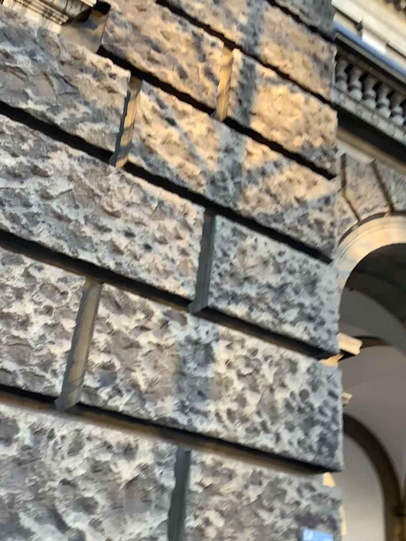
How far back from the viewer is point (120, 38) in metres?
2.69

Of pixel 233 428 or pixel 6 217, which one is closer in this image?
pixel 6 217

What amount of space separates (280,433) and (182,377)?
1.54ft

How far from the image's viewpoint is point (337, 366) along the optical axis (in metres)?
2.70

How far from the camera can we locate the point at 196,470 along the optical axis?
2.07m

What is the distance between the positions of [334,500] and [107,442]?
1.00 meters

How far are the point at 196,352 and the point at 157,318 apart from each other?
202 mm

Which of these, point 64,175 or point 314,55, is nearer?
point 64,175

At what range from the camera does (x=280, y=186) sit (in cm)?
291

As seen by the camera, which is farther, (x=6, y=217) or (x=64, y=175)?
(x=64, y=175)

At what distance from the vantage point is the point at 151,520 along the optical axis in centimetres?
191

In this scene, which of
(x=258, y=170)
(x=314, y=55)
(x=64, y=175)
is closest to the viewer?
(x=64, y=175)

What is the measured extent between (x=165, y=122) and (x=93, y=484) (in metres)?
1.57

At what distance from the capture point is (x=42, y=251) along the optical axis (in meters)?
2.08

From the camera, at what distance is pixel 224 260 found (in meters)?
2.55

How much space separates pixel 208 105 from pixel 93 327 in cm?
131

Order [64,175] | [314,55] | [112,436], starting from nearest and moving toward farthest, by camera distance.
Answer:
1. [112,436]
2. [64,175]
3. [314,55]

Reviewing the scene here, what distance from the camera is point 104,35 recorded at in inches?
104

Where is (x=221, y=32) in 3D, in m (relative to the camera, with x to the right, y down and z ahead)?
(0.10, -1.23, 3.12)

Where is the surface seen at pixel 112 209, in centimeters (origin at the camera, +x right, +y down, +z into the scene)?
(-35, -24, 229)

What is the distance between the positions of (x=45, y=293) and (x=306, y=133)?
1.78 m

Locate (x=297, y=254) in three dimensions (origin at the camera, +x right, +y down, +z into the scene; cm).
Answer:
(44, -8, 278)

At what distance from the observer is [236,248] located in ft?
8.55
